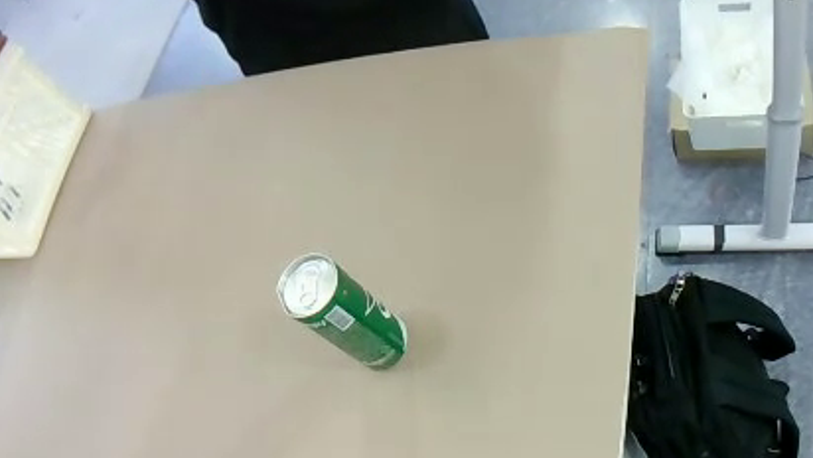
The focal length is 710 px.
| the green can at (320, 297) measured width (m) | 0.05 |
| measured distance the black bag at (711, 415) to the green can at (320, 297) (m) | 0.73 |
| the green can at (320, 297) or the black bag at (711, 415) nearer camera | green can |
